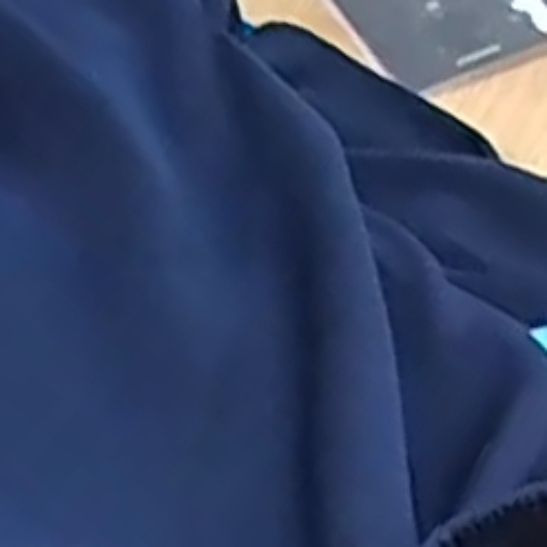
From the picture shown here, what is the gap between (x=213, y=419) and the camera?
13.39 inches

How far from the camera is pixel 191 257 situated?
1.278ft

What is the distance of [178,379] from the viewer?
1.151ft

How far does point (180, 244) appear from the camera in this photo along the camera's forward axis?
392mm

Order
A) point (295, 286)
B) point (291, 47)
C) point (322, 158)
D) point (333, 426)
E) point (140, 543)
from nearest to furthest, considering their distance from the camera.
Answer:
point (140, 543)
point (333, 426)
point (295, 286)
point (322, 158)
point (291, 47)

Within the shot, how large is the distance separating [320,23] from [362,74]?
0.047m

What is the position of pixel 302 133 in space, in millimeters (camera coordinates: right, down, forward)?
(9, -45, 444)

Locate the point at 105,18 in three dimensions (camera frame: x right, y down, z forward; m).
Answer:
(-0.056, -0.085, 0.461)

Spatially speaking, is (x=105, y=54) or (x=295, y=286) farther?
(x=105, y=54)

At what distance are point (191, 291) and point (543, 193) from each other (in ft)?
0.639

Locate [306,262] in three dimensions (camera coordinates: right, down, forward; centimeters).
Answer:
(1.0, -0.3, 39.3)

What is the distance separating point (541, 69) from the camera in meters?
0.604

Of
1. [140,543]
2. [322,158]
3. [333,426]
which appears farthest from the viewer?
[322,158]

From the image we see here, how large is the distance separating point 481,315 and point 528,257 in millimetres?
94

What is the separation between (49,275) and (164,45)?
126mm

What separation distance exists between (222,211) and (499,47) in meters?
0.244

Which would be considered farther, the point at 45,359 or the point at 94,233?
the point at 94,233

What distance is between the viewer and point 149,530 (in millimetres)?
304

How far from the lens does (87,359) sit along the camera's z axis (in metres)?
0.353

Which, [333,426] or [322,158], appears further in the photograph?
[322,158]

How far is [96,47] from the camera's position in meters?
0.446

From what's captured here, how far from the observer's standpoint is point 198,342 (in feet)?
1.194
